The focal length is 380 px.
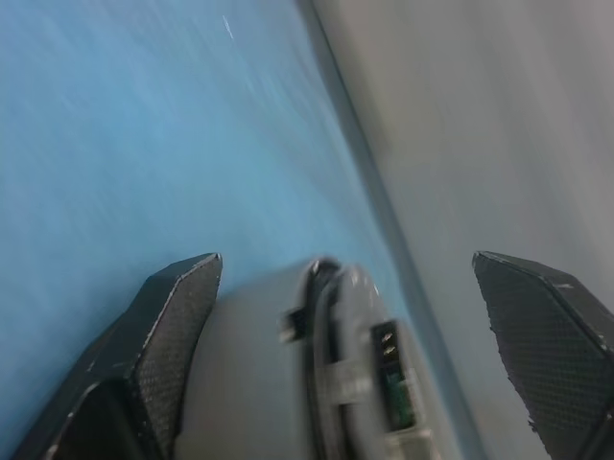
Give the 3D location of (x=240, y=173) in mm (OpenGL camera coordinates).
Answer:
(-31, 29, -182)

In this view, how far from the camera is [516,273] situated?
0.272 feet

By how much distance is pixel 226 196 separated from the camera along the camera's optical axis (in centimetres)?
16.0

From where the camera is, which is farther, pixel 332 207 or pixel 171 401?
pixel 332 207

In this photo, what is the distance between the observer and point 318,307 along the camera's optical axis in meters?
0.09

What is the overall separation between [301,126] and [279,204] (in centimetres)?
15.2

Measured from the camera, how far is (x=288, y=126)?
295mm

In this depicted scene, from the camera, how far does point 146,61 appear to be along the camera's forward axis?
0.14 meters

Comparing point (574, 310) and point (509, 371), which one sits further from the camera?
point (509, 371)

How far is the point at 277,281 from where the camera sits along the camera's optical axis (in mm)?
99

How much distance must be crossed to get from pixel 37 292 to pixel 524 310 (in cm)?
10.1

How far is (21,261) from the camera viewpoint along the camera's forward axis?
7.5 cm

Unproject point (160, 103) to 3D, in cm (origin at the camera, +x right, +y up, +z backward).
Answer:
(-5.5, 4.9, -14.2)

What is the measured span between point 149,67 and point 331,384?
0.442 feet

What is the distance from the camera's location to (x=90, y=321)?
0.268 ft

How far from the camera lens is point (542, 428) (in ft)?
0.24

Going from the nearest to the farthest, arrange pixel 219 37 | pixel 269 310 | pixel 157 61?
1. pixel 269 310
2. pixel 157 61
3. pixel 219 37

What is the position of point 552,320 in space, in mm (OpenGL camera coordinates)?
(47, -16, -70)

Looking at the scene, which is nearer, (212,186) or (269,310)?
(269,310)

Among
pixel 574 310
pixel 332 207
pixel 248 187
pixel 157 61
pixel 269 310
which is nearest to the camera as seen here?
pixel 574 310

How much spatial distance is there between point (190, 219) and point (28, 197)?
0.172 feet

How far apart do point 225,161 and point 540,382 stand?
0.14 metres
